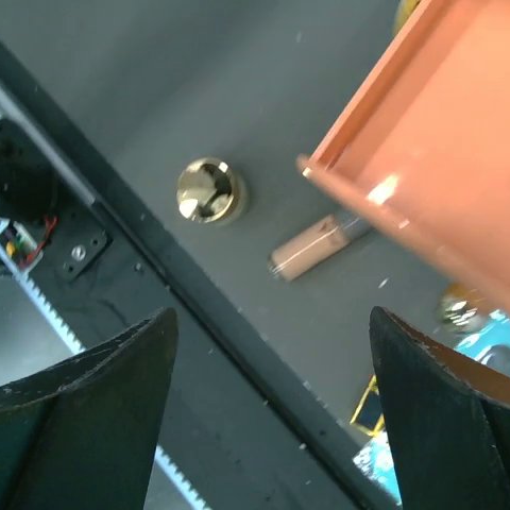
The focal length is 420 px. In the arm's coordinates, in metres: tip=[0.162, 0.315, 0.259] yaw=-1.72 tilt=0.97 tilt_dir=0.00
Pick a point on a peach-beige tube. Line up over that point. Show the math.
Peach-beige tube: at (341, 227)
Going straight down, the gripper lands at: (330, 301)
Error right in the picture ≈ 0.012 m
Error up in the picture ≈ 0.064 m
Picture right, in the arm's axes = (cos(yaw), sin(yaw)) = (cos(-1.72), sin(-1.72)) = (-0.149, -0.989)
Picture up, in the arm's axes = (-sin(yaw), cos(yaw)) = (0.989, -0.149)
Move = error right * picture right + error up * picture up = 0.012 * (-0.149, -0.989) + 0.064 * (0.989, -0.149) = (0.062, -0.021) m
Goal = tip + move = (0.162, 0.315) + (0.062, -0.021) = (0.224, 0.294) m
Distance to move = sqrt(0.062^2 + (-0.021)^2) = 0.065 m
Lined up before the move (within 0.02 m)? 0.065 >= 0.02, so no
